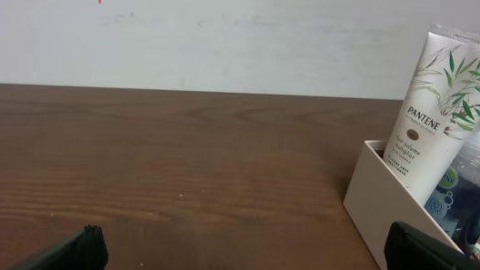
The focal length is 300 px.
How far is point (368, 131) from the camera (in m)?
0.520
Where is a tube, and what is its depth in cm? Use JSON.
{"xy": [467, 65], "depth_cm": 22.1}
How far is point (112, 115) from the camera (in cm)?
50.1
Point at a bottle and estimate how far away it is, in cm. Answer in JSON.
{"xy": [477, 184], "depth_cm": 25.9}
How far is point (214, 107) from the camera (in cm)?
55.5
